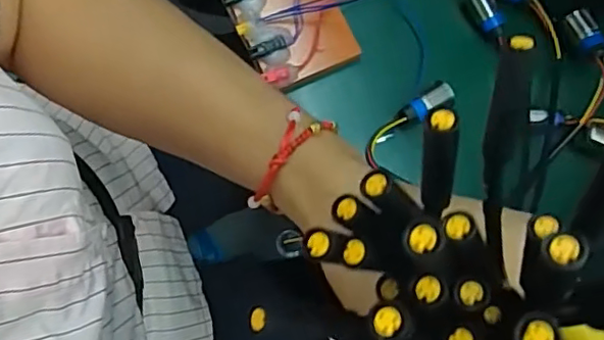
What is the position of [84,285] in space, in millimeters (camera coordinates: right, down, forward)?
(-103, 54, 276)

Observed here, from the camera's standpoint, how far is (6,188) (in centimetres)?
23.2

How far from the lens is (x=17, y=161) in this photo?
0.783ft

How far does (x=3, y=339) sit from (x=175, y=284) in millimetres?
247

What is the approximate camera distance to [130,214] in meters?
0.45

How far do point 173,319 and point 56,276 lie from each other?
23.0cm

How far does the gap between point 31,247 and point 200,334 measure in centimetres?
29.0

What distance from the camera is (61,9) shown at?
309 mm

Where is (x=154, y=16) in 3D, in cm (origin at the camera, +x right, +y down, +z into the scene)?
(-7.8, -8.0, 31.4)

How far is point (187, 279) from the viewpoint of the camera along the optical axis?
1.674 feet

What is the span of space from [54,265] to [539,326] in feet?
0.67

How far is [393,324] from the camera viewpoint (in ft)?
0.41

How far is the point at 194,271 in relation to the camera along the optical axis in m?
0.53

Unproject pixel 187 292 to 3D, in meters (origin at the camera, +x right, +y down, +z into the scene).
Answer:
(-0.097, 0.103, 0.497)

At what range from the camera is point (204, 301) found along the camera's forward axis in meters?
0.54

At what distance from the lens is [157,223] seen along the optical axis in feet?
1.58
